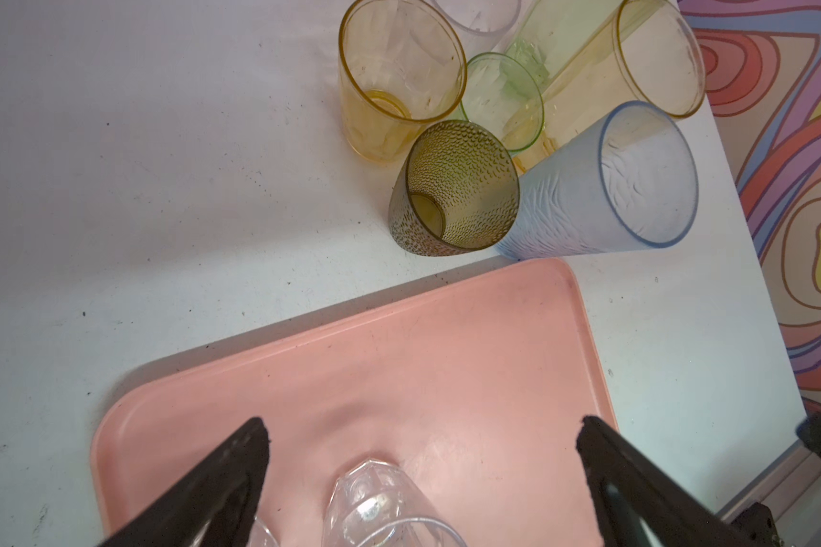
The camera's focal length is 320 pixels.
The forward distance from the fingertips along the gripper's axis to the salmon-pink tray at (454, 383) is 13.5 cm.
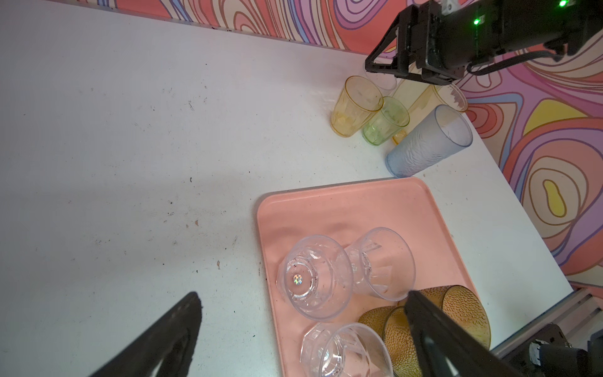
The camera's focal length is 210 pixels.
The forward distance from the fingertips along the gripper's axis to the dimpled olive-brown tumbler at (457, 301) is 11.4 cm.
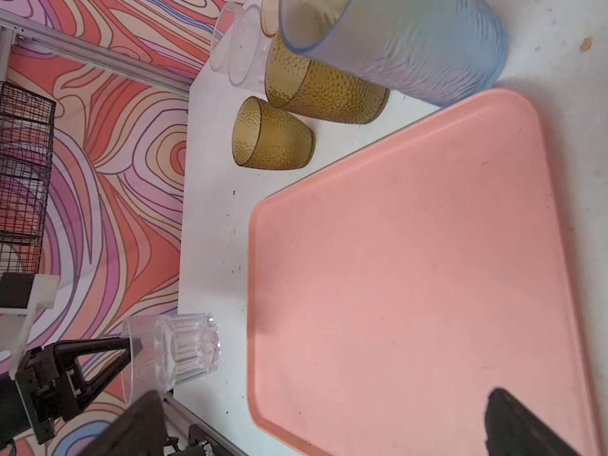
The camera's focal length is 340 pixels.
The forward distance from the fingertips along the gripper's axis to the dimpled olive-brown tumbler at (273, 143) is 29.6 cm.
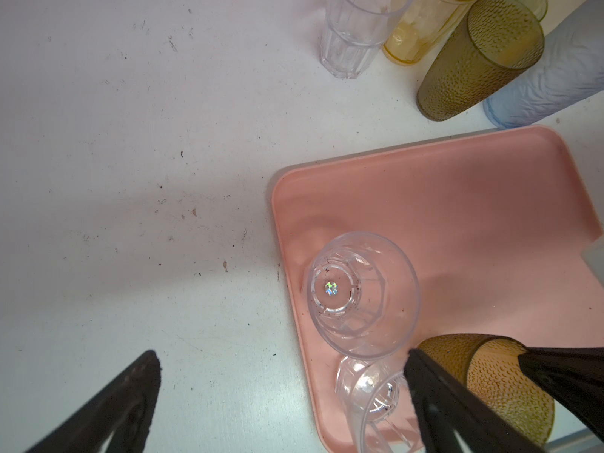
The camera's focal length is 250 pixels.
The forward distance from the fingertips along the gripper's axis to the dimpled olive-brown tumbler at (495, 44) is 23.4 cm.
